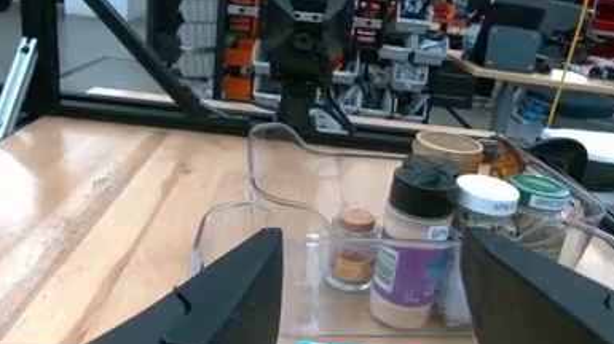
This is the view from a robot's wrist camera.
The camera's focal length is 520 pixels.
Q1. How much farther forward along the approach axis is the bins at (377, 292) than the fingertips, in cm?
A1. Approximately 22.5 centimetres.

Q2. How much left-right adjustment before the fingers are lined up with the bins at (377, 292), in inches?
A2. It's 1.2 inches right.

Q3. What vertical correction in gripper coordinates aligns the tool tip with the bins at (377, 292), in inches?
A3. Go 6.7 inches down.

